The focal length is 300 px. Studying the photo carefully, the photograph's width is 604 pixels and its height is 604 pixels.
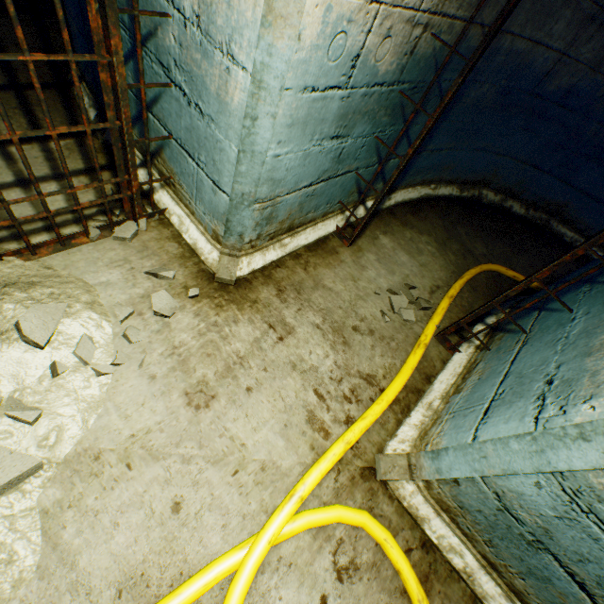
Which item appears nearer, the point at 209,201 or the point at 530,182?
the point at 209,201

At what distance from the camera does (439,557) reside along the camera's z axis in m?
1.73

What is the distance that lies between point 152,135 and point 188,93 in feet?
2.11

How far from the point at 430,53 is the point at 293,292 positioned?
1.75m

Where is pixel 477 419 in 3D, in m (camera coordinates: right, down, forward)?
(0.92, 0.62, 1.59)

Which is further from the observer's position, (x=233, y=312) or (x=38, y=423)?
(x=233, y=312)

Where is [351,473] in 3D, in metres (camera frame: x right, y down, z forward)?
(0.30, 1.02, 1.80)

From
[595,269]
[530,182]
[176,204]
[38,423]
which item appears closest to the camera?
[38,423]

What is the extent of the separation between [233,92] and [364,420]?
6.30ft

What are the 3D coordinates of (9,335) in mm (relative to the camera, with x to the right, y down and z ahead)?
(-1423, 163, 1472)

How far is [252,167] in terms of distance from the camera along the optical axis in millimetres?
1589

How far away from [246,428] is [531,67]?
12.8 feet

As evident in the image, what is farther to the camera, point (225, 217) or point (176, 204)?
point (176, 204)

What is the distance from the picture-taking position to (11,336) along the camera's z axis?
147cm

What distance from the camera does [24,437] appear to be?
1354 millimetres

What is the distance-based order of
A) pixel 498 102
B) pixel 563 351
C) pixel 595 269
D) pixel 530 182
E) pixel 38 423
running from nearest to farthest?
1. pixel 38 423
2. pixel 563 351
3. pixel 595 269
4. pixel 498 102
5. pixel 530 182

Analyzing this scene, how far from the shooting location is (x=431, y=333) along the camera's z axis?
8.32 feet

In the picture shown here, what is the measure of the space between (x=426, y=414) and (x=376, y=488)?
1.92 ft

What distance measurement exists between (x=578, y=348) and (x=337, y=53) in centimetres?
177

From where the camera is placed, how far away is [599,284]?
1855 millimetres

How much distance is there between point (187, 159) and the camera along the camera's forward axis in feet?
6.23

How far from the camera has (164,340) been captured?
1846 mm

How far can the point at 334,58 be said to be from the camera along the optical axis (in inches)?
52.9
